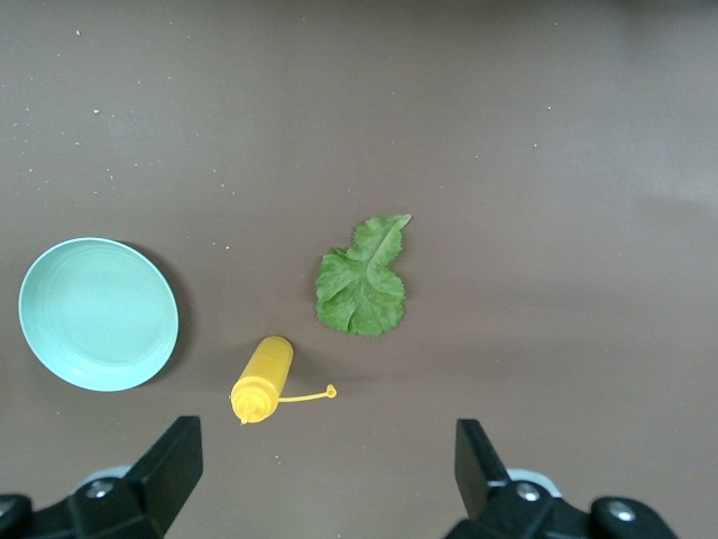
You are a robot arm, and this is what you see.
What is the distance between the camera and the surface at 61,224?
~21.4 in
How far away from the viewer does the surface at 339,107 sit?
~20.4 in
I want to know how far the surface at 377,262 is from the surface at 463,155.
~6.6 in
Tell me the distance from the viewpoint to the surface at 487,179.
~21.0 in
What distance separates the surface at 377,262 from the camera?
~21.1 in
Find the distance between the surface at 463,155 and the camera.
~20.8 in
Need depth of the surface at 194,337 from the camera.
~22.4 in
What is the distance between the camera and the surface at 357,381?
~22.8 in
